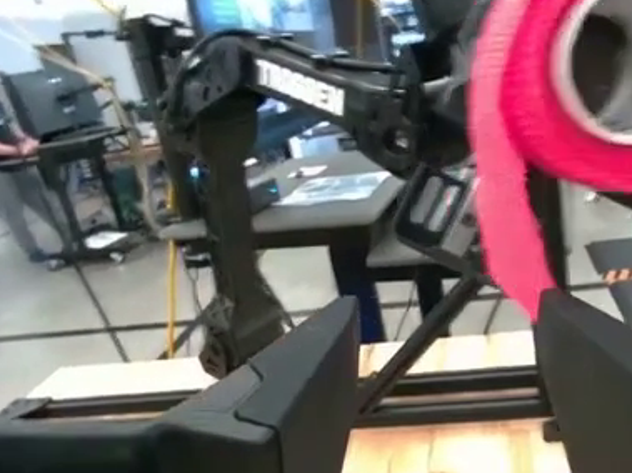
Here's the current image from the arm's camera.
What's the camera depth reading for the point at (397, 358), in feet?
2.0
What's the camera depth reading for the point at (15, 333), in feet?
11.2
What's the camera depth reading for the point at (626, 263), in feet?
8.4
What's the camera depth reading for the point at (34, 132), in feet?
13.0
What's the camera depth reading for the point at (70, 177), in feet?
14.1
